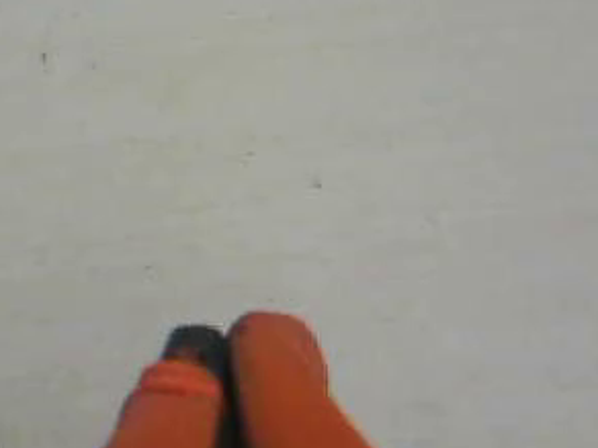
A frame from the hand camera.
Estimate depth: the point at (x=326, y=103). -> Around 47.3 centimetres
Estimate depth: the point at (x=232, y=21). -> Around 53.5 centimetres
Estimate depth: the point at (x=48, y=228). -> Around 41.7 centimetres
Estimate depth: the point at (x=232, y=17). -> Around 53.8 centimetres
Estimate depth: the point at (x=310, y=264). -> Around 39.3 centimetres
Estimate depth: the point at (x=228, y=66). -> Around 50.0 centimetres
